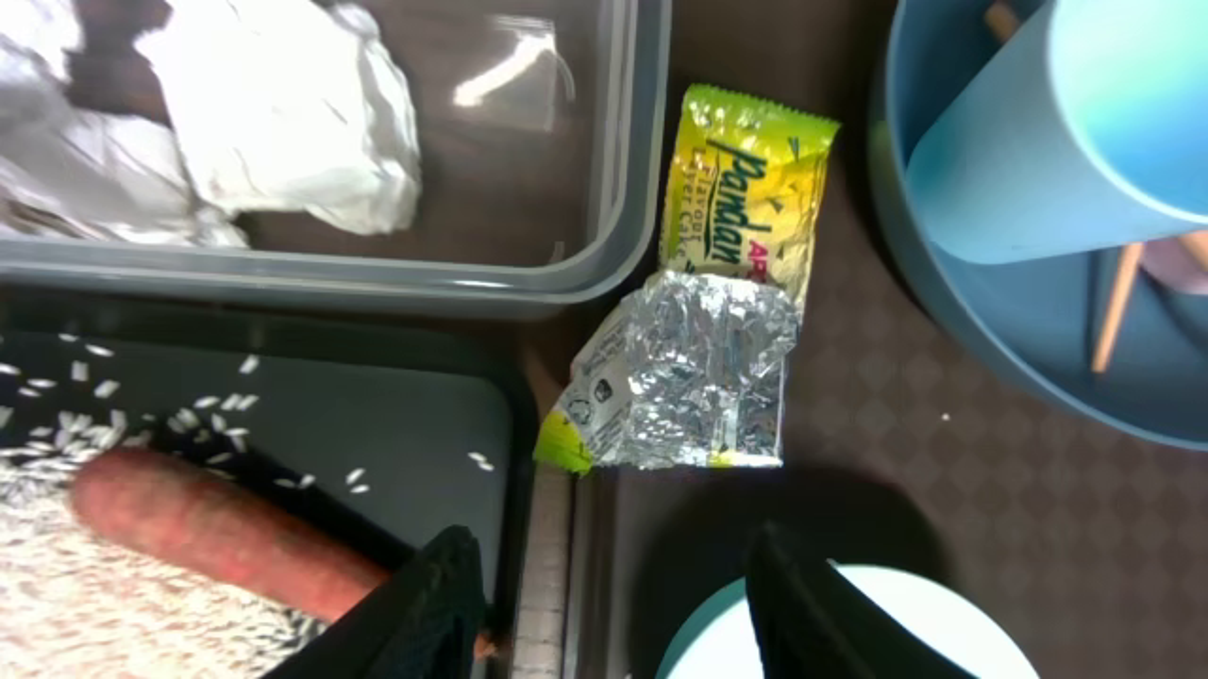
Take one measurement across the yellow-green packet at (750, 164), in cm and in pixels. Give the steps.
True size ≈ 6.0 cm
Opposite edges: (729, 275), (762, 101)
Apparent size = √((762 - 729)² + (275 - 101)²) = 177 px
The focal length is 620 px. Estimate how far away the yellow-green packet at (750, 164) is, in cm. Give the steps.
Distance = focal length × true size / apparent size = 620 × 6.0 / 177 = 21.0 cm
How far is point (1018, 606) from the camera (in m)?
0.21
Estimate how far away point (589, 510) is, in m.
0.21
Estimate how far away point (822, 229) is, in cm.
22.6
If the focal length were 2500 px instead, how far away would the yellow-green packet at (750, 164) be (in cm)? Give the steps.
Distance = focal length × true size / apparent size = 2500 × 6.0 / 177 = 84.7 cm
